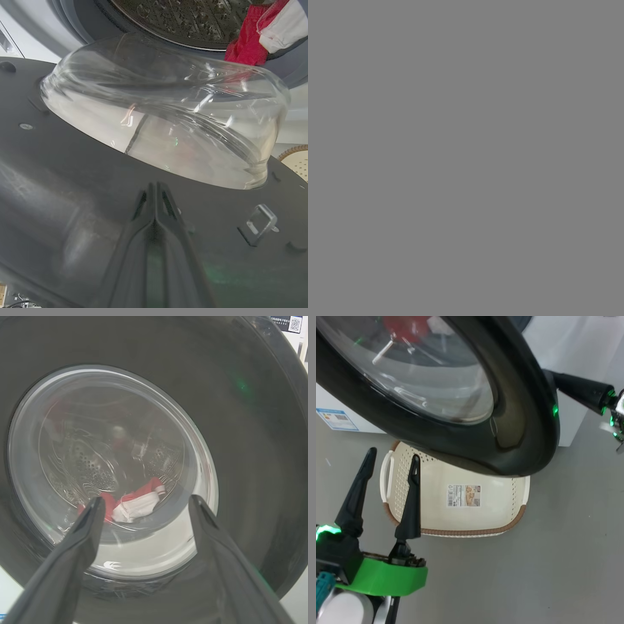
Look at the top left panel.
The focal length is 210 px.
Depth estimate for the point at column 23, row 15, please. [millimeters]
296 mm, roughly.
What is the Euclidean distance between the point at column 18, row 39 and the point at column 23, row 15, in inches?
3.7 in
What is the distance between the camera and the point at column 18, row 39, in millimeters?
It's 372 mm away.
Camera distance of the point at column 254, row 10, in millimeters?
It's about 311 mm away.
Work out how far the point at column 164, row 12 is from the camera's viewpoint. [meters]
0.368 m.
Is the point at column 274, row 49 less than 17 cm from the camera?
No.
